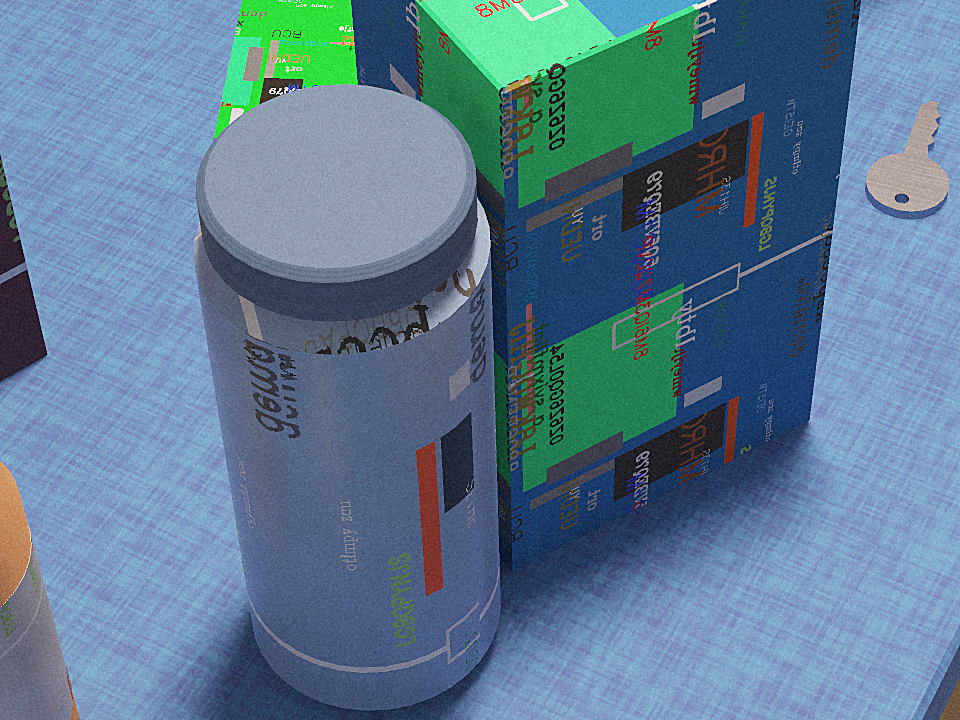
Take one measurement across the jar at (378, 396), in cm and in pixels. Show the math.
True size ≈ 5.9 cm
Endpoints: (216, 401), (494, 393)
Size in pixels = √((494 - 216)² + (401 - 393)²) = 278 px
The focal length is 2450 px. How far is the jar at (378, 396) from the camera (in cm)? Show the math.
Distance = focal length · true size / size in pixels = 2450 · 5.9 / 278 = 52.0 cm
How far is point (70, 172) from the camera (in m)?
0.71
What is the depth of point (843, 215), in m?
0.69
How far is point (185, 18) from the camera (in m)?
0.75
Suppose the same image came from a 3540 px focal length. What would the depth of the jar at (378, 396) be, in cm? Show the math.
Distance = focal length · true size / size in pixels = 3540 · 5.9 / 278 = 75.1 cm
